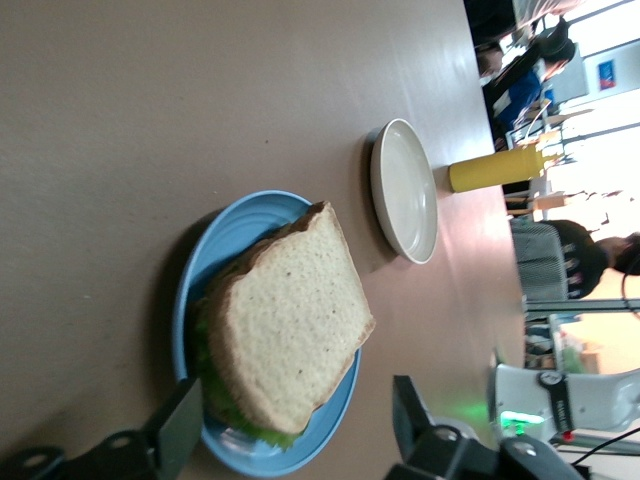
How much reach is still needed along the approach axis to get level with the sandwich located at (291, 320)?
Around 8.7 cm
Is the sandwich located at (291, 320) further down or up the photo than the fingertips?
Up
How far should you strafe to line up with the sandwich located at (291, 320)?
1.0 cm to the left
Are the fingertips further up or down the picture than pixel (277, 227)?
Down
